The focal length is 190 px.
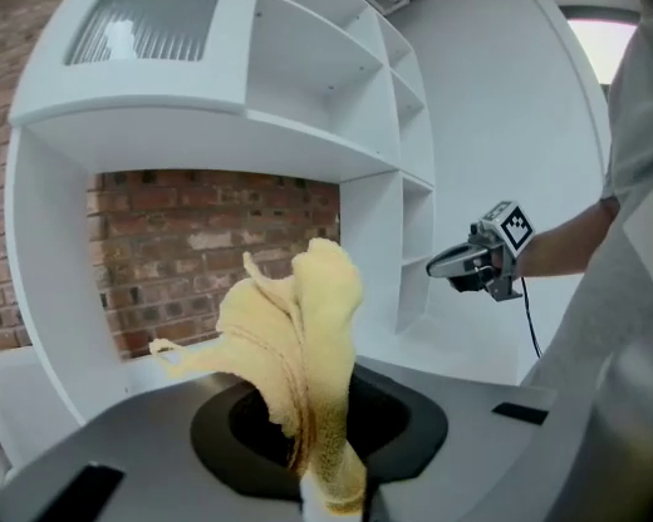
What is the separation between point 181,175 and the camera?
14.91 inches

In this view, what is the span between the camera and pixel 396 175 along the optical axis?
0.477m

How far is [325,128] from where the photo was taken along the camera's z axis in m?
0.574

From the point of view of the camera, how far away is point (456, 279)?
1.047ft

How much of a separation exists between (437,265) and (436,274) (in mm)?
15

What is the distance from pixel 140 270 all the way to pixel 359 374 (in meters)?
0.538

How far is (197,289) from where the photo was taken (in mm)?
444

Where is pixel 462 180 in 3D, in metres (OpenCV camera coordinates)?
(0.677, -0.398, 0.799)

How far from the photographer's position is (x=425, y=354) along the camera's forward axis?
48.1 centimetres

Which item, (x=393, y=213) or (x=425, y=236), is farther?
(x=425, y=236)

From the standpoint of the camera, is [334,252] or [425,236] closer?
[334,252]

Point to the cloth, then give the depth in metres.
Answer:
(299, 338), 0.079 metres

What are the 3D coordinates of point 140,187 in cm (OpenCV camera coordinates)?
(-44.2, -18.1, 31.5)

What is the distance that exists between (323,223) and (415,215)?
35.9 cm

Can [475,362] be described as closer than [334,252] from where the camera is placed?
No

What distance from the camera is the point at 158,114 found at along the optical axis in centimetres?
14.6

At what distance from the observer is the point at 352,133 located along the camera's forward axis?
0.530m

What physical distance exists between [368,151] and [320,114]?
0.336m
